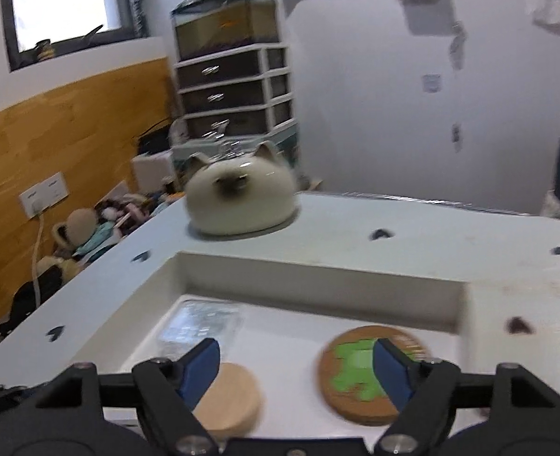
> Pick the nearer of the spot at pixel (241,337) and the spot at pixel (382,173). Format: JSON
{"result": "spot at pixel (241,337)"}
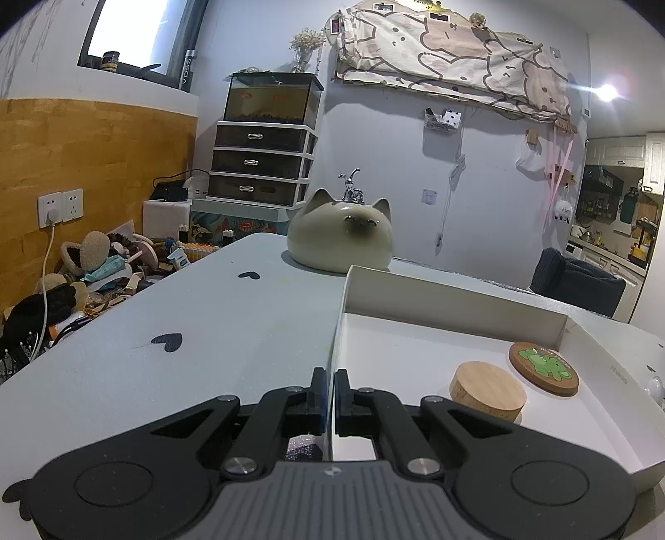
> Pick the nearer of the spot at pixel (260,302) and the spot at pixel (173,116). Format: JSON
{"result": "spot at pixel (260,302)"}
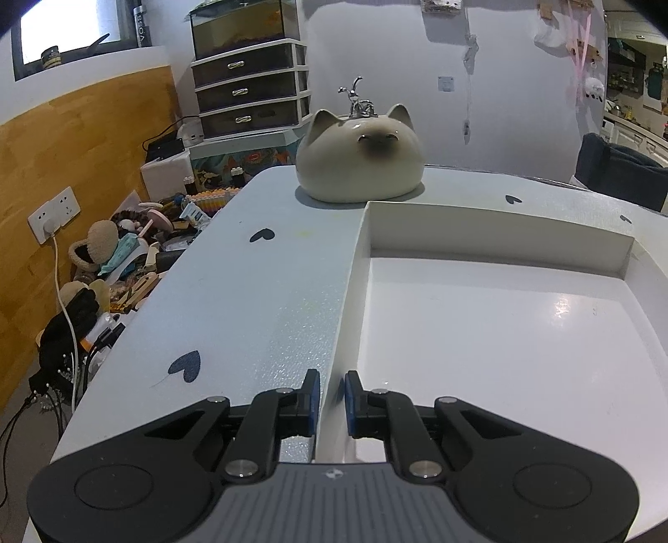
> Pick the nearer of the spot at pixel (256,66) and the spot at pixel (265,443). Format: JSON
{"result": "spot at pixel (265,443)"}
